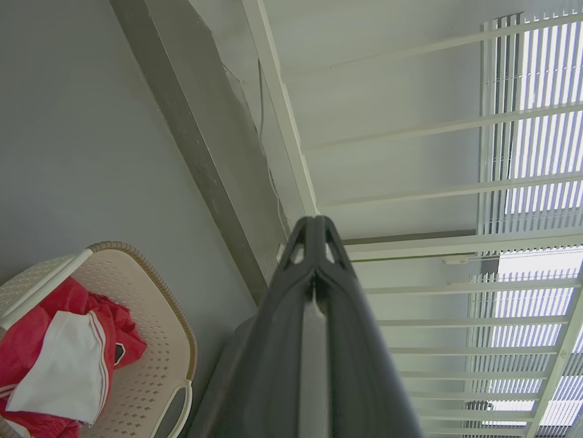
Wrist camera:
Work out how far point column 572, row 272 is from point column 533, row 210.
A: 8.3 in
B: 5.4 in
C: 12.6 in
C
30 in: is point column 453, row 331 farther than that from the camera?
A: Yes
B: No
A
am i right that point column 572, row 272 is further from camera than point column 444, row 354
A: No
B: Yes
A
What distance separates point column 413, row 308 from the camera?
A: 83.5 in
B: 45.2 in
C: 154.1 in
B
